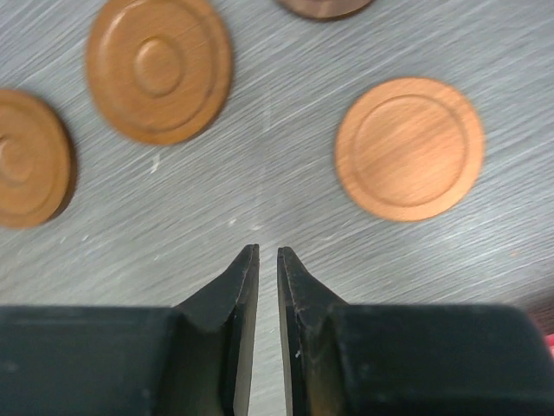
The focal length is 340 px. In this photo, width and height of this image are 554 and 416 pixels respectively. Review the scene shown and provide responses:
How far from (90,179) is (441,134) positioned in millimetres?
254

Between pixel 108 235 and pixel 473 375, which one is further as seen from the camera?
pixel 108 235

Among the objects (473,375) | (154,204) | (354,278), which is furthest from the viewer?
(154,204)

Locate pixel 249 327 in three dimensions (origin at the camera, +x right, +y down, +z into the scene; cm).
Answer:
(-0.7, 3.6, 10.6)

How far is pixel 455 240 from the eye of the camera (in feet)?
0.722

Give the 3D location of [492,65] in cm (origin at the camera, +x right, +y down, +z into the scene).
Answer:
(13.3, -8.8, 20.2)

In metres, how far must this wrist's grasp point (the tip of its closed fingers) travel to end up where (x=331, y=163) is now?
0.102

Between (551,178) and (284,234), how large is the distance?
169mm

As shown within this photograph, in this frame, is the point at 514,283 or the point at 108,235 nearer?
the point at 514,283

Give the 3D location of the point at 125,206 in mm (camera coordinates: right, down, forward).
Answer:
(-113, -4, 262)

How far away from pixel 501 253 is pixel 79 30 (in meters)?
0.333

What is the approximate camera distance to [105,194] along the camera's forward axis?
26.4 cm

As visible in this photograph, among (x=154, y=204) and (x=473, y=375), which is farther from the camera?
(x=154, y=204)

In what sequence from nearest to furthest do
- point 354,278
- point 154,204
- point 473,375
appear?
point 473,375 → point 354,278 → point 154,204

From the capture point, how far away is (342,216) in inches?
9.12

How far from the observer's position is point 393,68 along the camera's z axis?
213mm

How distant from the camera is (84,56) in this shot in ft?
0.824

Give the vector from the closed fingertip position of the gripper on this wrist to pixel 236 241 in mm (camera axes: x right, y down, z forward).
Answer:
(-24, 4, 99)

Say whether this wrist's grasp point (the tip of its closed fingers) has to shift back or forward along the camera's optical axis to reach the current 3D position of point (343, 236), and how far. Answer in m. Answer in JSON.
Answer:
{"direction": "forward", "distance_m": 0.084}

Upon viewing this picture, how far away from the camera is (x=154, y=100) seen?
23.6 centimetres

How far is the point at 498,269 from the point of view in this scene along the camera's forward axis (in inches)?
8.55

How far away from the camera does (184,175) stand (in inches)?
9.80

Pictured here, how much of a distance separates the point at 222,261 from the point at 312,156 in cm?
10.0

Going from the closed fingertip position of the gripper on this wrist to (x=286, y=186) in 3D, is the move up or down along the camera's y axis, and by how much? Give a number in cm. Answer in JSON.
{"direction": "up", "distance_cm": 3.5}

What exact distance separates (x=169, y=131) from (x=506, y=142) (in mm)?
218

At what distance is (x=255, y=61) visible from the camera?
0.228 metres

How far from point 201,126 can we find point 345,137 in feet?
0.317
